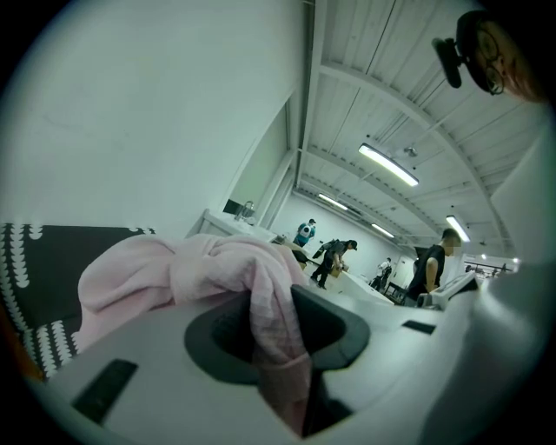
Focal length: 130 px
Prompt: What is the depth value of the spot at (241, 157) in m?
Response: approximately 1.01 meters

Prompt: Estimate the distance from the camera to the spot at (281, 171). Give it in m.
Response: approximately 2.63 meters

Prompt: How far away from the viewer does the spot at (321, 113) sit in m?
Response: approximately 1.72 meters

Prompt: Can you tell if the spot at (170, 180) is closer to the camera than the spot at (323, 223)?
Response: yes

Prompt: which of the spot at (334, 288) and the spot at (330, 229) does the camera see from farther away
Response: the spot at (330, 229)

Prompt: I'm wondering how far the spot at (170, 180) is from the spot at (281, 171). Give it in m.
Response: approximately 2.35 meters

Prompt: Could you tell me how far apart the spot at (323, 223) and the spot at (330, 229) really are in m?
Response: approximately 0.30 meters

